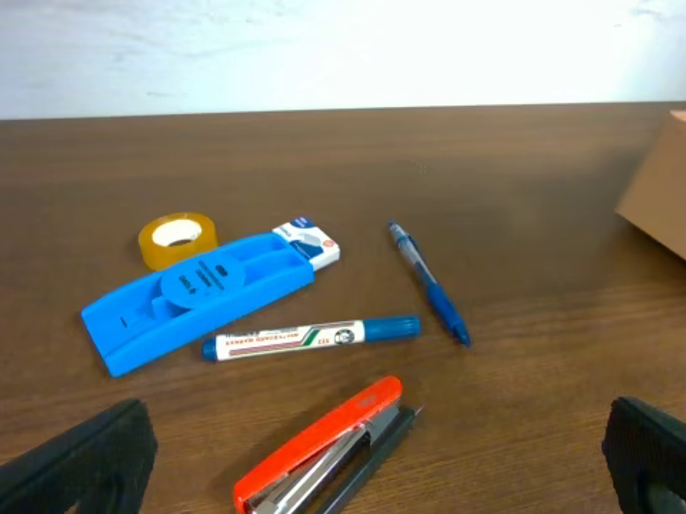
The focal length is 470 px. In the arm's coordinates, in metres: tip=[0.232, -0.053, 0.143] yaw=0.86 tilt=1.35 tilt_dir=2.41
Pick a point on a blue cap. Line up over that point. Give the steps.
Blue cap: at (395, 327)
Spot straight below the gripper: below the image
Gap right in the image ≈ 0.020 m
Gap up in the image ≈ 0.160 m
Image right, in the arm's axes = (cos(yaw), sin(yaw)) = (cos(0.86), sin(0.86)) = (0.652, 0.758)
Image up, in the arm's axes = (-sin(yaw), cos(yaw)) = (-0.758, 0.652)
Move = gap right × image right + gap up × image up = 0.020 × (0.652, 0.758) + 0.160 × (-0.758, 0.652) = (-0.108, 0.119) m
Target = tip + move = (0.232, -0.053) + (-0.108, 0.119) = (0.124, 0.066) m
Distance to move = √((-0.108)² + 0.119²) = 0.161 m
Lined up before the move (within 0.02 m)? 0.161 ≥ 0.02, so no
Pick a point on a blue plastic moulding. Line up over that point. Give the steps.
Blue plastic moulding: at (150, 316)
Spot straight below the gripper: below the image
Gap right in the image ≈ -0.134 m
Gap up in the image ≈ 0.148 m
Image right, in the arm's axes = (cos(yaw), sin(yaw)) = (cos(0.86), sin(0.86)) = (0.652, 0.758)
Image up, in the arm's axes = (-sin(yaw), cos(yaw)) = (-0.758, 0.652)
Move = gap right × image right + gap up × image up = -0.134 × (0.652, 0.758) + 0.148 × (-0.758, 0.652) = (-0.200, -0.005) m
Target = tip + move = (0.232, -0.053) + (-0.200, -0.005) = (0.032, -0.058) m
Distance to move = √((-0.200)² + (-0.005)²) = 0.200 m
Lined up before the move (within 0.02 m)? 0.200 ≥ 0.02, so no
